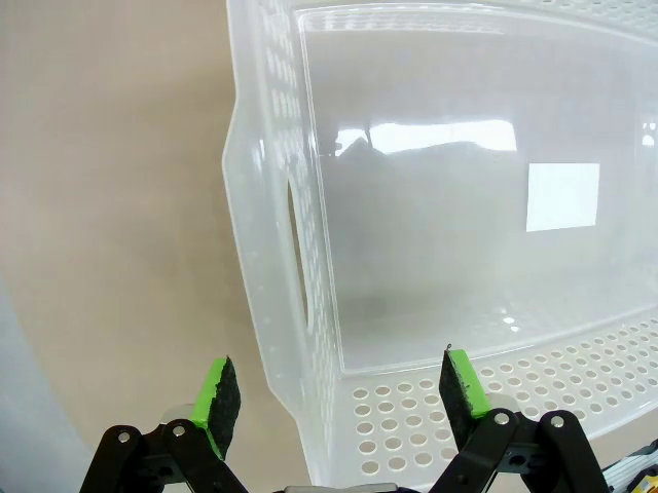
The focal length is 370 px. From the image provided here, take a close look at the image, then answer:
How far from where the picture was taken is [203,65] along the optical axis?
0.471 feet

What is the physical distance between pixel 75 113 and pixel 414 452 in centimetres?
23.1

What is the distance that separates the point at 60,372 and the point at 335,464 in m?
0.198

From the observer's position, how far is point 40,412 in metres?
0.218

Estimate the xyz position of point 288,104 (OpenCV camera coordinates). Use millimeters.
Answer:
(-13, -49, 116)

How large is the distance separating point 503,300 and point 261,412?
155 millimetres

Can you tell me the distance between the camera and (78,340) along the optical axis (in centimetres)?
19.2

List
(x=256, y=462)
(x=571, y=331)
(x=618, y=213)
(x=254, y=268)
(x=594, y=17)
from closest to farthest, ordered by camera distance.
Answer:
(x=254, y=268)
(x=594, y=17)
(x=618, y=213)
(x=571, y=331)
(x=256, y=462)

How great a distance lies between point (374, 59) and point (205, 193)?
0.097 meters

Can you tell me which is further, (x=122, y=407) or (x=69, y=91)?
(x=122, y=407)

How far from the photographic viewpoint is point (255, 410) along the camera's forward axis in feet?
0.686

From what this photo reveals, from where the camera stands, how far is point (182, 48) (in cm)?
14.0

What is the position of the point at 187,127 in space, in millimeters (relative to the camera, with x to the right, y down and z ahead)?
(-63, -56, 153)

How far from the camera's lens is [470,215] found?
0.170 meters

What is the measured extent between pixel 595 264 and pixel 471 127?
116 mm

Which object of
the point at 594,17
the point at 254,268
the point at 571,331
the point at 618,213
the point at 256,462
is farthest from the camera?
the point at 256,462

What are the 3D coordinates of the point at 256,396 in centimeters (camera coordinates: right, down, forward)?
(-4.2, 8.6, 20.5)

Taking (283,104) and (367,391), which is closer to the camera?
(283,104)

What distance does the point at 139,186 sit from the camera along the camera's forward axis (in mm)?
162

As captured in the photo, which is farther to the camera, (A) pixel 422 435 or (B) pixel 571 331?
(B) pixel 571 331

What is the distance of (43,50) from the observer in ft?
0.433

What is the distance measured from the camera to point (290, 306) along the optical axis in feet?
0.348

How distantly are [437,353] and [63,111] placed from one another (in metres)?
0.240
